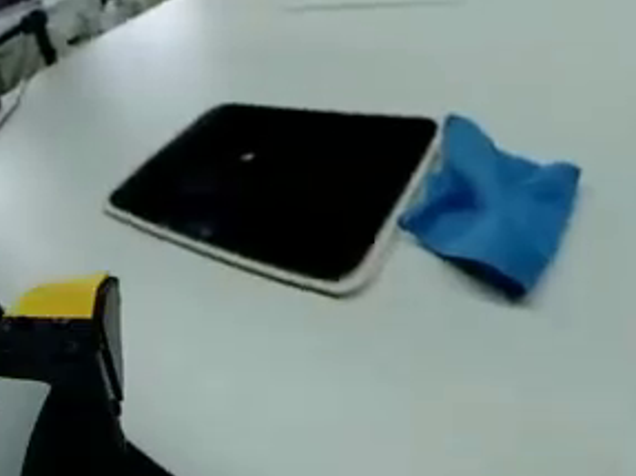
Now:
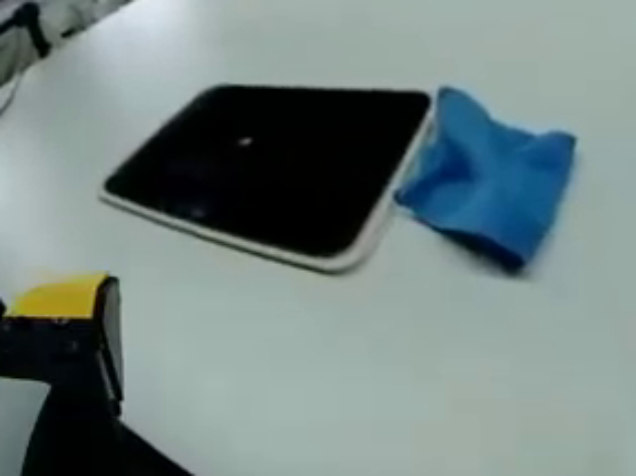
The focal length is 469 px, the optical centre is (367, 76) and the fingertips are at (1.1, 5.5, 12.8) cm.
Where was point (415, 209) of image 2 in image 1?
[419, 234]
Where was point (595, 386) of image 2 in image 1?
[593, 409]
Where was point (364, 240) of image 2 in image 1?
[369, 264]
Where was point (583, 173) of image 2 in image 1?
[588, 204]
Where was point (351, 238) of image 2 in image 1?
[356, 261]
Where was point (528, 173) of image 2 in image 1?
[532, 205]
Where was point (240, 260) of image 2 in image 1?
[244, 279]
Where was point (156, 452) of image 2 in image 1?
[155, 465]
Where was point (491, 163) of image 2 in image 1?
[496, 193]
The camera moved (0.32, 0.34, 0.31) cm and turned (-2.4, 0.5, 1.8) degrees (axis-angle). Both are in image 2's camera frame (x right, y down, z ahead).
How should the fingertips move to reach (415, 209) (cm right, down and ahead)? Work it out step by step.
Match in image 1: (419, 234)
Lens distortion: small
Corrected for the turn = (419, 234) rotated by (2.4, -0.5, -1.8) degrees = (419, 211)
Shift in x = 419 − 415 = 4 px, too small to triangulate
Depth by eye ≈ 24.2 cm
Right of the camera ≈ 2.5 cm
Down from the camera ≈ 7.1 cm
Offset = (right, down, depth) − fingertips = (2.5, 7.1, 24.2) − (1.1, 5.5, 12.8) = (1.4, 1.6, 11.4) cm
If I closed now, would that point be between the fingertips? no
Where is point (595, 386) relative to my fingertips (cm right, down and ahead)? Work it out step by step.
Match in image 1: (593, 409)
Lens distortion: too large to triangulate
Depth by eye ≈ 13.5 cm
Right of the camera ≈ 8.7 cm
Down from the camera ≈ 11.9 cm
Offset = (right, down, depth) − fingertips = (8.7, 11.9, 13.5) − (1.1, 5.5, 12.8) = (7.6, 6.4, 0.7) cm
If I closed now, would that point be between the fingertips? no
